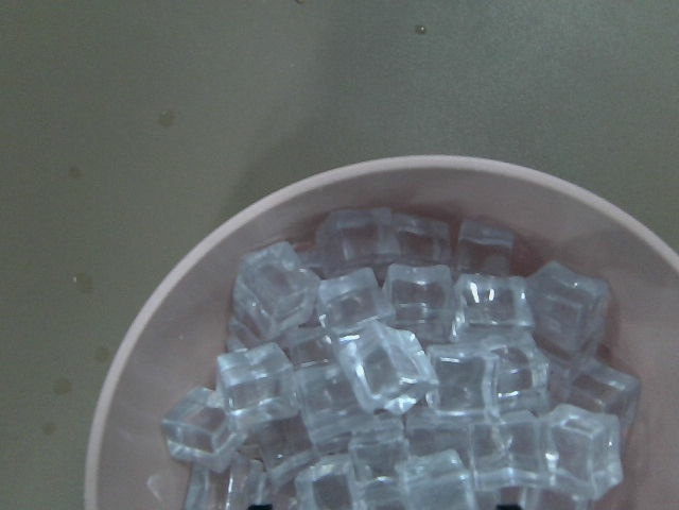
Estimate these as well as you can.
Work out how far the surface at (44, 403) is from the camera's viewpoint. I'd estimate 24.2 cm.
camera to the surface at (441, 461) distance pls The camera is 16.8 cm from the surface at (441, 461).
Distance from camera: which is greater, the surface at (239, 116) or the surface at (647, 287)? Farther: the surface at (239, 116)
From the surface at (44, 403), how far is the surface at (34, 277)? Best guess: 6.2 cm.
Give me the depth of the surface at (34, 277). I'd estimate 24.1 cm.
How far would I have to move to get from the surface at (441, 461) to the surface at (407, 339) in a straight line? approx 4.3 cm
